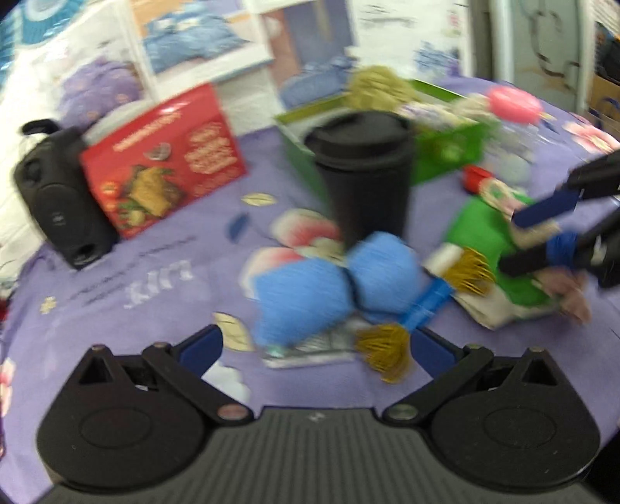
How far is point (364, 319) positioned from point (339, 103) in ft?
1.227

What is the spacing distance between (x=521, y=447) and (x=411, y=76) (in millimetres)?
672

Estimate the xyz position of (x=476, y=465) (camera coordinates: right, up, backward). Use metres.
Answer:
(0.030, -0.040, -0.039)

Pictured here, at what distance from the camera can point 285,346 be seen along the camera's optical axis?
0.194m

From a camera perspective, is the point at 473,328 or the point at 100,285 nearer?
the point at 473,328

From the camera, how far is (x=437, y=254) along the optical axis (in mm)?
245

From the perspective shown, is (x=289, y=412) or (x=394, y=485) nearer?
(x=394, y=485)

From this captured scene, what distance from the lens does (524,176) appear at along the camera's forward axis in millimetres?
267

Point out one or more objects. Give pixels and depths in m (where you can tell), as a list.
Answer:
- green mat (488, 233): 0.231 m
- black cup (364, 175): 0.189 m
- green box (446, 151): 0.312 m
- black speaker (58, 198)
- rolled blue towel (333, 287): 0.185 m
- red cracker box (163, 175): 0.363 m

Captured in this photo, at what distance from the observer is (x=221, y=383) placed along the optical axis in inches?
7.98

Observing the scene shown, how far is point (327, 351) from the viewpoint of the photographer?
0.191m

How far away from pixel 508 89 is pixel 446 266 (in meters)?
0.219

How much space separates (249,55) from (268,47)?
42 mm

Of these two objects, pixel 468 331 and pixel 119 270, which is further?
pixel 119 270

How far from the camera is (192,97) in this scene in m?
0.336

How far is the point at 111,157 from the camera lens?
0.317 m

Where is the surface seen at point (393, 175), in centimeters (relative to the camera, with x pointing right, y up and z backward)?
(5.2, 5.8, -19.3)

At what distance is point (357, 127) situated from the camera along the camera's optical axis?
20.0 cm
